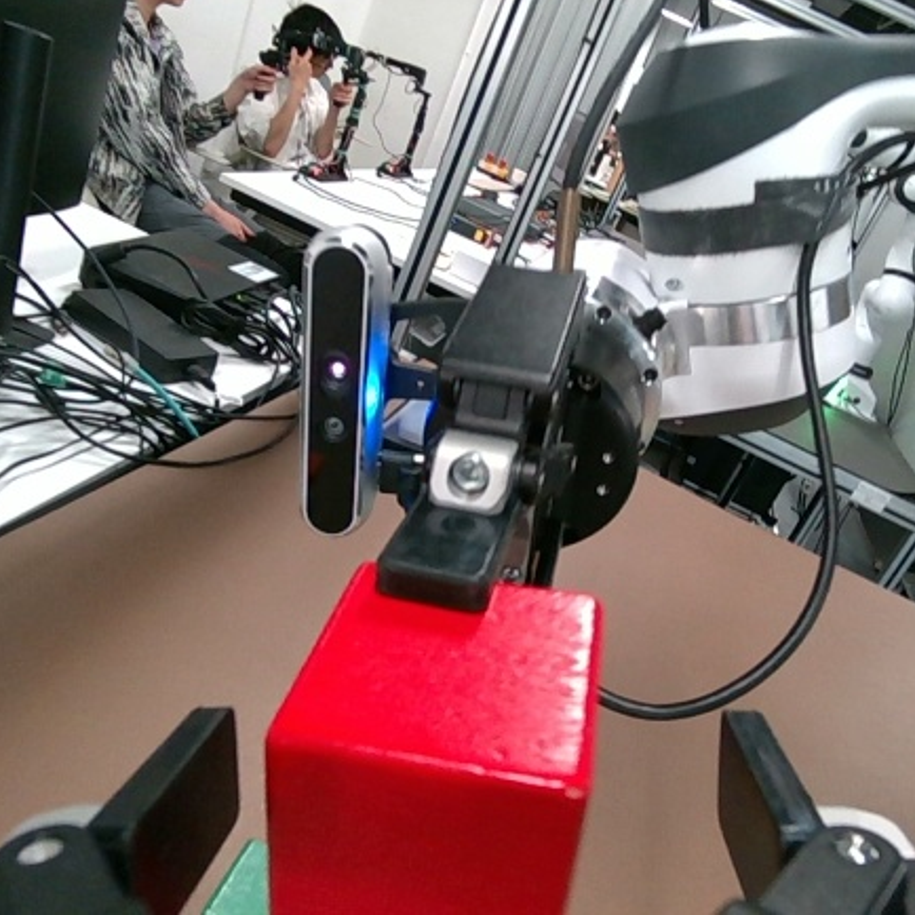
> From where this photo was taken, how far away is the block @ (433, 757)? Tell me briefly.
It's roughly 0.138 meters from the lens.
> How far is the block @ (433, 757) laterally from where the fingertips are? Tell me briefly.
Maybe 0.007 meters to the left.
